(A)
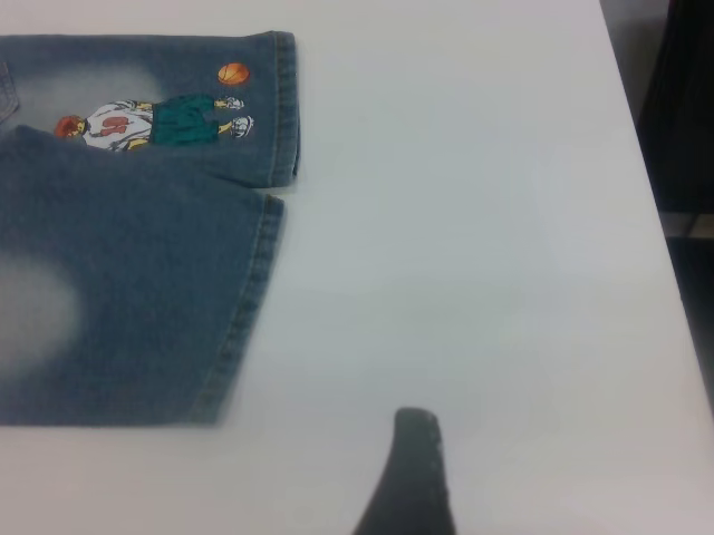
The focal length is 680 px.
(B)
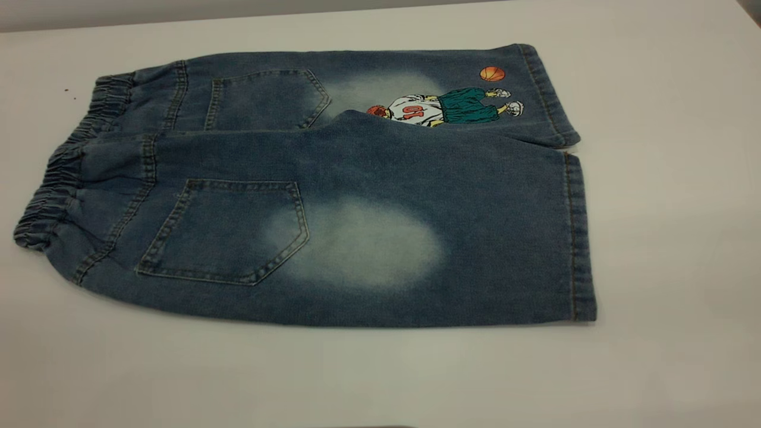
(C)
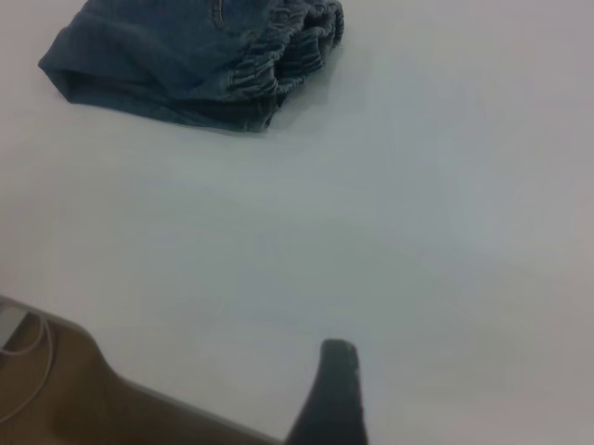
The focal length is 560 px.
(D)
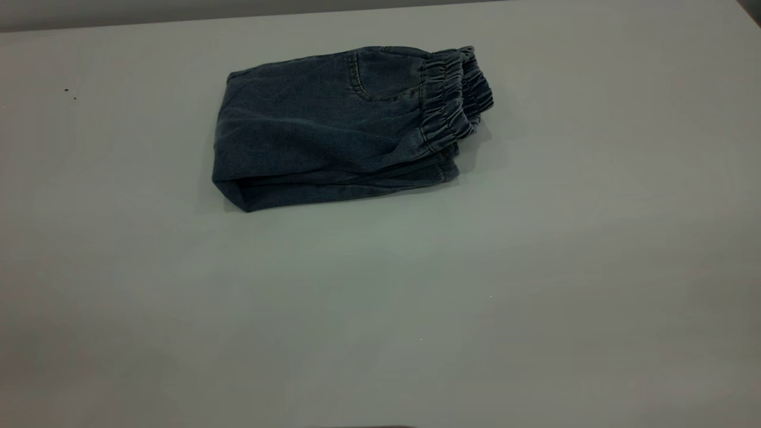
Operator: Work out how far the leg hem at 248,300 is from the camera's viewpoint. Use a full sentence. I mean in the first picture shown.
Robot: The distance between the lens and the leg hem at 248,300 is 48.4 centimetres.
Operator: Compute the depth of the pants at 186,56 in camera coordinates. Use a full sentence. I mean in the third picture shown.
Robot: The camera's distance to the pants at 186,56 comes out to 54.6 centimetres.
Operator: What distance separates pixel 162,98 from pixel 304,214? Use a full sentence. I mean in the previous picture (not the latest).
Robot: A string stretched from pixel 162,98 to pixel 304,214 would measure 18.9 centimetres.
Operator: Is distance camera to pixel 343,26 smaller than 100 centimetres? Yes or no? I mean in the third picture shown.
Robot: yes
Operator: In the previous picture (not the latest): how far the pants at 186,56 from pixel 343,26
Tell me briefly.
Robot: Straight-line distance, the pants at 186,56 to pixel 343,26: 19.6 centimetres.
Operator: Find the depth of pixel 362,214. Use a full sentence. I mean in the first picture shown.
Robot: The distance from the camera to pixel 362,214 is 52.3 centimetres.
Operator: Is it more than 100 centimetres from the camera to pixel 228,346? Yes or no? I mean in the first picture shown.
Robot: no
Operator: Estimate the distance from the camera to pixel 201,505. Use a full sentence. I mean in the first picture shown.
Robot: Pixel 201,505 has a depth from the camera of 40.7 centimetres.
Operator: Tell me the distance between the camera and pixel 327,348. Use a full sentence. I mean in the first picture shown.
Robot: The camera's distance to pixel 327,348 comes out to 46.1 centimetres.
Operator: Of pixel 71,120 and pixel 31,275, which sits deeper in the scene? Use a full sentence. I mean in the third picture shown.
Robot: Seen from the camera, of pixel 71,120 and pixel 31,275 the further one is pixel 71,120.
